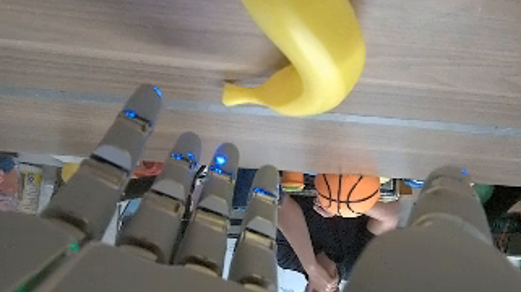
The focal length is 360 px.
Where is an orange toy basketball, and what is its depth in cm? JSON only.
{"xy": [348, 192], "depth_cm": 60.9}
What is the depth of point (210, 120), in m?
0.366
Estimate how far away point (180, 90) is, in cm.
29.7
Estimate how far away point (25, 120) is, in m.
0.406
